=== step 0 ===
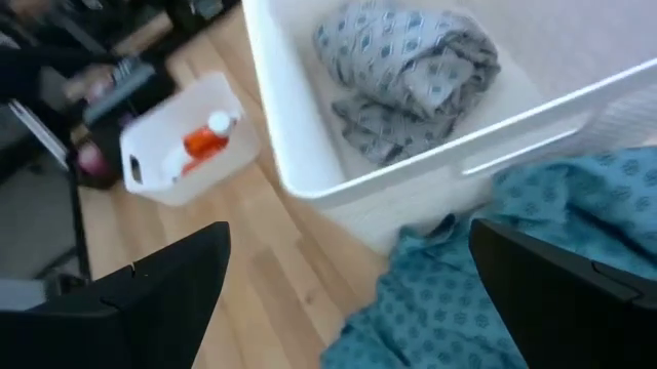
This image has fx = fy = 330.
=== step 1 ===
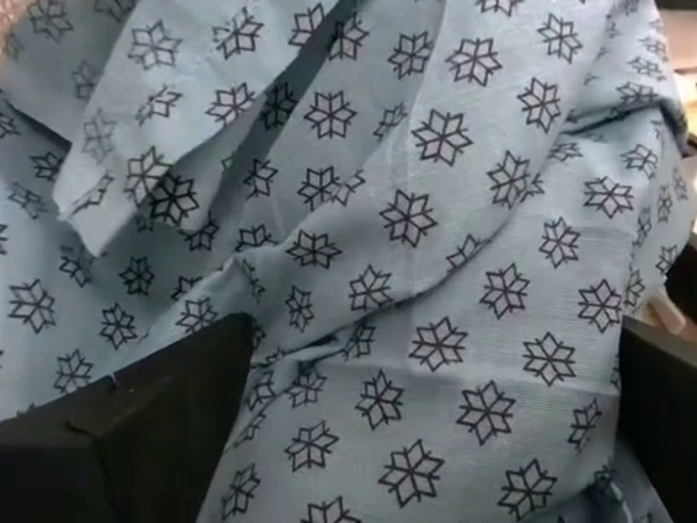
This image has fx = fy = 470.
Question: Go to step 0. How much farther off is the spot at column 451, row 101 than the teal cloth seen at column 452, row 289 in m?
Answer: 0.083 m

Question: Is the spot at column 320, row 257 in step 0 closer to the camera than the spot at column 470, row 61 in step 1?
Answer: no

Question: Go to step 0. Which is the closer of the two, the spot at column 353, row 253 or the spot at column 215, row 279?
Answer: the spot at column 215, row 279

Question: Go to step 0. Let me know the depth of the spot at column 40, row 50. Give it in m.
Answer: 0.630 m

